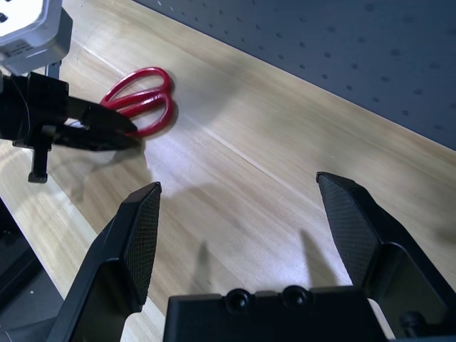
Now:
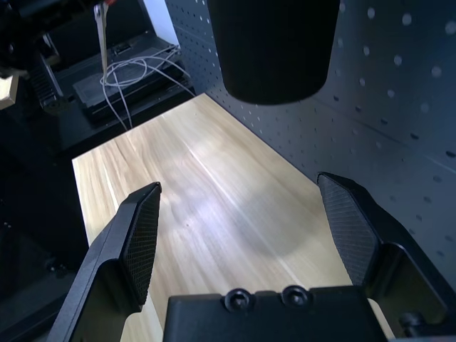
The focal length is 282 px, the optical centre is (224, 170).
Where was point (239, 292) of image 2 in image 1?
on the gripper
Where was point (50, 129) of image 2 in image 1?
out of view
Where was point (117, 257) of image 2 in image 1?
on the gripper
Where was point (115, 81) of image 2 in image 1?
out of view
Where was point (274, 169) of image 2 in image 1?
[183, 42]
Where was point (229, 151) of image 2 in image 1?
[129, 36]
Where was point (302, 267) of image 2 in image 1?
[229, 129]
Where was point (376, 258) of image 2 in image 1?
on the gripper
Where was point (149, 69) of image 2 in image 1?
out of view
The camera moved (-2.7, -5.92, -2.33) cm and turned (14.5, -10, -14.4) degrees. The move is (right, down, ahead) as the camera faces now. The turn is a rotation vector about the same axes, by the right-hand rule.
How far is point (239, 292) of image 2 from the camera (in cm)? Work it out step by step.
In image 1: it moves with the camera, so can't triangulate
Estimated depth ≈ 6.3 cm
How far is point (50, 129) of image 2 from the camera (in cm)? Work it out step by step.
In image 1: out of view, so can't triangulate
Estimated depth ≈ 75.3 cm
